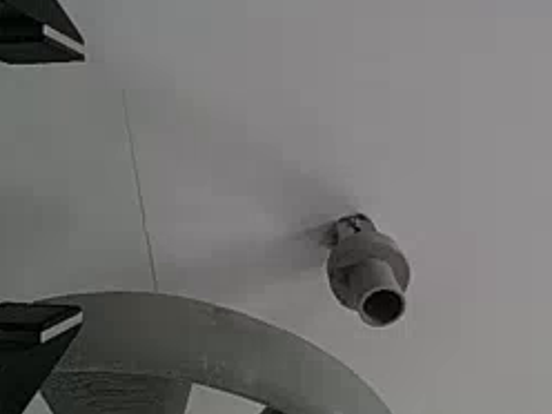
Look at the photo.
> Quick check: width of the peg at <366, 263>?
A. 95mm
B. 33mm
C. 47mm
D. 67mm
D
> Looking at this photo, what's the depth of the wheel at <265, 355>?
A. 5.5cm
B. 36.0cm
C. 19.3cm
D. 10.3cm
C
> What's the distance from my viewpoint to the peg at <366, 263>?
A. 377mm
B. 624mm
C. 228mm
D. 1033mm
A
